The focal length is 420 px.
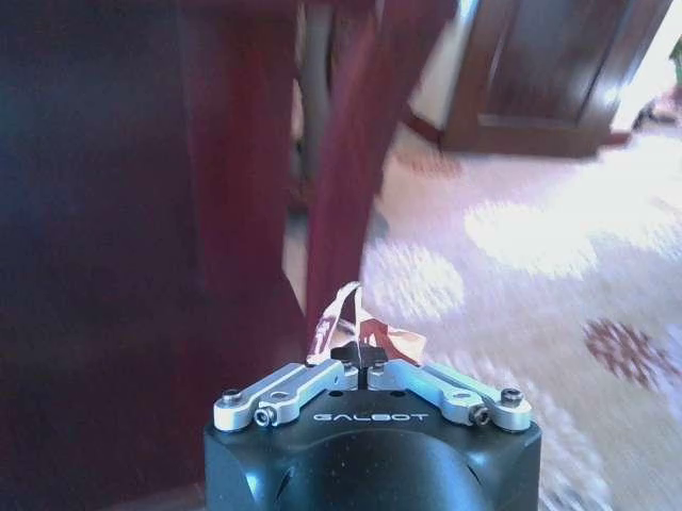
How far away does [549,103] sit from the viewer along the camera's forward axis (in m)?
1.898

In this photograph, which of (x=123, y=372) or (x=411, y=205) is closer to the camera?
(x=123, y=372)

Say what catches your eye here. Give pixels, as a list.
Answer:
- crumpled wrapper (358, 331)

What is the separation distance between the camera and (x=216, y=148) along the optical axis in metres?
0.739

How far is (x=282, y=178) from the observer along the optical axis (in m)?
0.811

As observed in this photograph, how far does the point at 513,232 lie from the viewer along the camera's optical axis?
1408 mm

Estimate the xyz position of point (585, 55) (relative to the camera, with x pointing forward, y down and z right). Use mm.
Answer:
(1789, -877, 1075)

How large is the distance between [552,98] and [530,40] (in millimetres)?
306

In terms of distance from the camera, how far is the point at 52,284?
77.4 cm

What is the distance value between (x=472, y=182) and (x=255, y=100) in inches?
47.83

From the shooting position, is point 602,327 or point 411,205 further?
point 411,205

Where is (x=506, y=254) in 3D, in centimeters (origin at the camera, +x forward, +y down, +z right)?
(129.0, -1.0, 52.6)

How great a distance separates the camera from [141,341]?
768mm

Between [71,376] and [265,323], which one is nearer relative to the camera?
[71,376]

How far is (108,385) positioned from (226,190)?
0.397 metres

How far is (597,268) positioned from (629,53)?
1.168 meters

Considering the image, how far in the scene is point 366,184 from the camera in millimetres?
457

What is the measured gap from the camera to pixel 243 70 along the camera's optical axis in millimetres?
678
